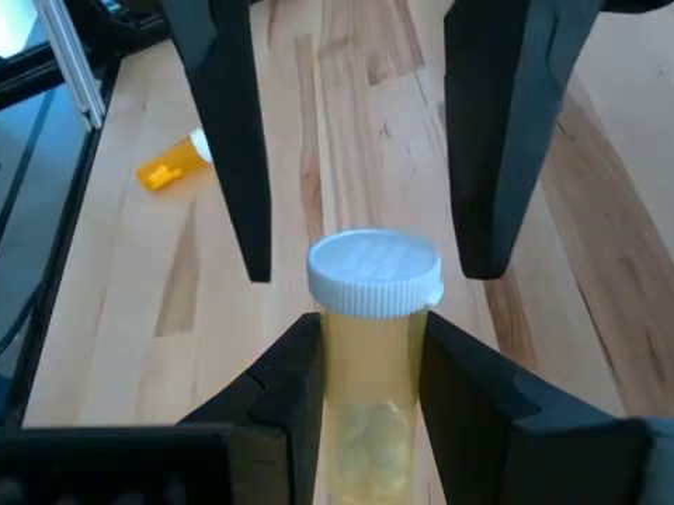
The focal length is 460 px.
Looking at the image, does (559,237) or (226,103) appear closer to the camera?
(226,103)

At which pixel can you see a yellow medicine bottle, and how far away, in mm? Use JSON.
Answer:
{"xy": [371, 357], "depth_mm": 92}

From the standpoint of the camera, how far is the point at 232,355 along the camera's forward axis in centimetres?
27.5

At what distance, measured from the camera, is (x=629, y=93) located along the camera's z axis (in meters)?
0.269

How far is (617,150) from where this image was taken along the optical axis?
25.4cm

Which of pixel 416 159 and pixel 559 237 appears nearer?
pixel 559 237

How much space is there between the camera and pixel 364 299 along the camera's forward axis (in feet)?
0.286

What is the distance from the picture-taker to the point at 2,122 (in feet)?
7.666

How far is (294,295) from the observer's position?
0.919ft

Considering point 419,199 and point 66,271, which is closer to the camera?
point 419,199

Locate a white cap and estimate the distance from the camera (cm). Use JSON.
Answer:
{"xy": [375, 274], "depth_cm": 9.0}

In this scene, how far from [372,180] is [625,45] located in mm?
178

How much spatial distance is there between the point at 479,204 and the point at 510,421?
4.4cm

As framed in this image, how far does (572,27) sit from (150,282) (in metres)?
0.313

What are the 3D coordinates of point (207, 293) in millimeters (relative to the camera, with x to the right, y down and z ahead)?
(-87, 28, 303)

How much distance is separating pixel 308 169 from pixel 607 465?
29.9 centimetres

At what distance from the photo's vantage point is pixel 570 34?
70 mm

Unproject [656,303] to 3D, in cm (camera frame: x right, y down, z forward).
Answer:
(14.9, 2.4, 21.2)

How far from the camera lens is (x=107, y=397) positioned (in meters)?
0.290
